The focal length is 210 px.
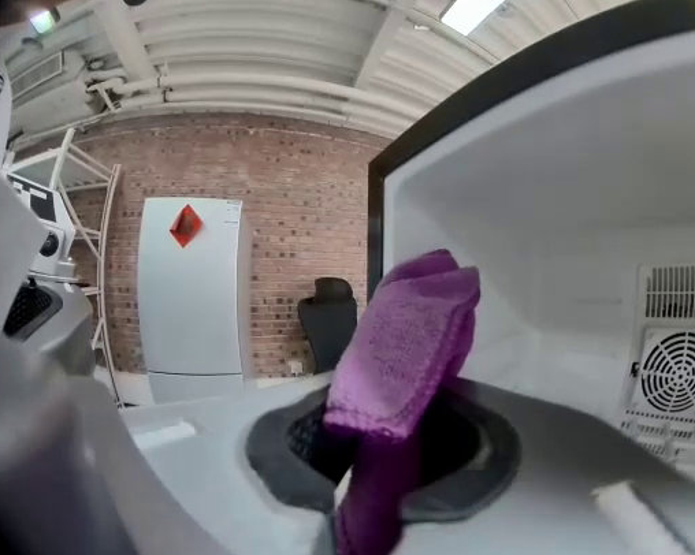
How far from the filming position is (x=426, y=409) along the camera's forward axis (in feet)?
0.233

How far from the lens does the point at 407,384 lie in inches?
2.83

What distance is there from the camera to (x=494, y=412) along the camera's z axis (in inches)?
2.19

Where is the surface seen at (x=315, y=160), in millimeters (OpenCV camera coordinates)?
(-276, -911, 1506)

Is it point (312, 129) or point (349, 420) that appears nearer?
point (349, 420)

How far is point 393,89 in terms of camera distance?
1.348 metres

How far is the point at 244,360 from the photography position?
103.0cm

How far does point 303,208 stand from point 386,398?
5.160 ft

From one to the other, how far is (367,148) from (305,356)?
1768mm

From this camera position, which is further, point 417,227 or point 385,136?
point 385,136

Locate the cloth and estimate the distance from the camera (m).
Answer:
[402, 339], 0.082 m

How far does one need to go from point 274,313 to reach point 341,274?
0.568 meters

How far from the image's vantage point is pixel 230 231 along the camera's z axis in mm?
877

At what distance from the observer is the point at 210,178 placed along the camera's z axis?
4.386 ft

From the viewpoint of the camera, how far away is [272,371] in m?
1.488

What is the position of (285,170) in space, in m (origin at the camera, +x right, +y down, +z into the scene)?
(-0.491, -0.801, 1.459)

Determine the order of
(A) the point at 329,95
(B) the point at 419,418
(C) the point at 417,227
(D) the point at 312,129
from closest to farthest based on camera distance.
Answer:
(B) the point at 419,418, (C) the point at 417,227, (A) the point at 329,95, (D) the point at 312,129

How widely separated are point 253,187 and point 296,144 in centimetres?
48.0
